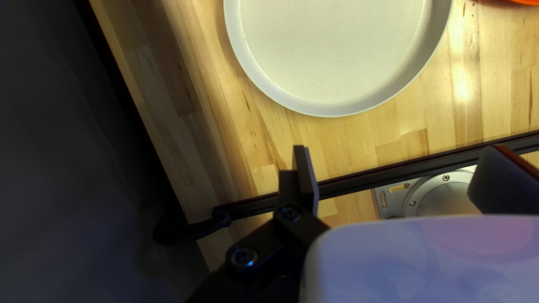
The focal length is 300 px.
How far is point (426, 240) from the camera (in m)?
0.07
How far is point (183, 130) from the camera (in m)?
0.41
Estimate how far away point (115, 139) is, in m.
0.49
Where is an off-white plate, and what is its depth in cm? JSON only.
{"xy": [332, 54], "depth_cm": 36.1}
